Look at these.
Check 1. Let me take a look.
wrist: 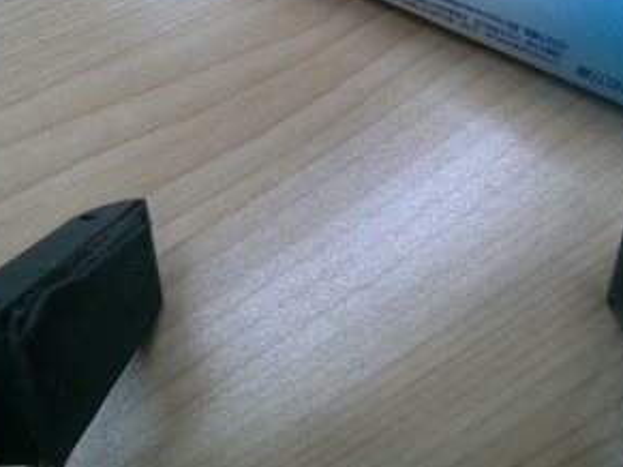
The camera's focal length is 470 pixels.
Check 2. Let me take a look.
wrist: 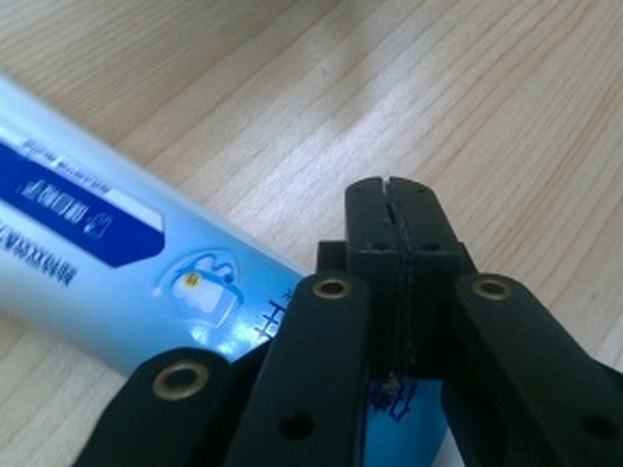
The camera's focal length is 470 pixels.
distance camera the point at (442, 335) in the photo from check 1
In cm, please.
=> 9.5
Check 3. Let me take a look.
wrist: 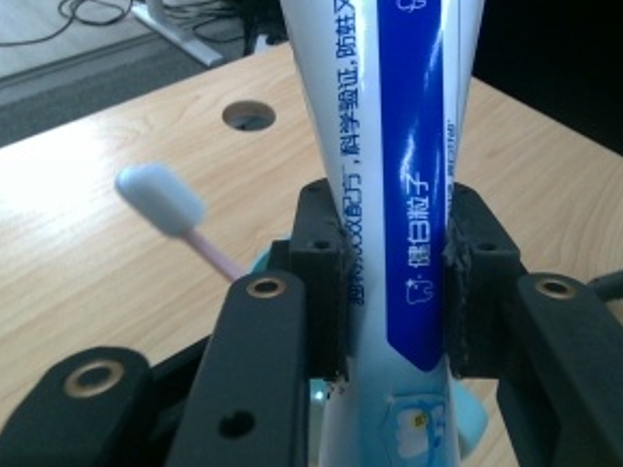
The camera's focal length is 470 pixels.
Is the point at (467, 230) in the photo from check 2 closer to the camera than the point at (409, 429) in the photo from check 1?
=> No
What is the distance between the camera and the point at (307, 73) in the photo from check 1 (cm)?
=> 12.1
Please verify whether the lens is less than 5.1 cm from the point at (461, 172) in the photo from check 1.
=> No
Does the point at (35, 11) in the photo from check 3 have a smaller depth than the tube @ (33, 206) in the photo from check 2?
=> No
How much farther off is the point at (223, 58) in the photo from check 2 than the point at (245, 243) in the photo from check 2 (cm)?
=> 4.4
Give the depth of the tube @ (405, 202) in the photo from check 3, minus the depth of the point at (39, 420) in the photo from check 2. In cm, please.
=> -3.2
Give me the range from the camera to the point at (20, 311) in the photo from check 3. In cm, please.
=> 29.4
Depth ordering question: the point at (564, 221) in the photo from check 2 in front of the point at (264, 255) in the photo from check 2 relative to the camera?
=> No
